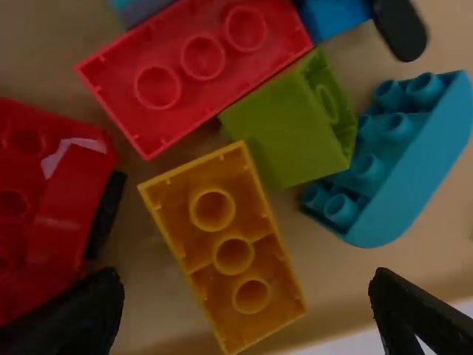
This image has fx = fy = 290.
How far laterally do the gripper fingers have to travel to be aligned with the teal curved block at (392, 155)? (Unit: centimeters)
Right: 5 centimeters.
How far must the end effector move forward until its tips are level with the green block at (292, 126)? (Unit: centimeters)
1 centimeter.
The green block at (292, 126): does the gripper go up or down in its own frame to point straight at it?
It's up in the gripper's frame.
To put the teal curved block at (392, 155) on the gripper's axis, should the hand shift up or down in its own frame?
The gripper should go up.
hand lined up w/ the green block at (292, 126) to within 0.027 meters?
No.
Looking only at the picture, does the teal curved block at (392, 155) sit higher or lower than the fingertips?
In the picture, the teal curved block at (392, 155) appears higher than the fingertips.
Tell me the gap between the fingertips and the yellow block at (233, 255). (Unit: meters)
0.01 meters.
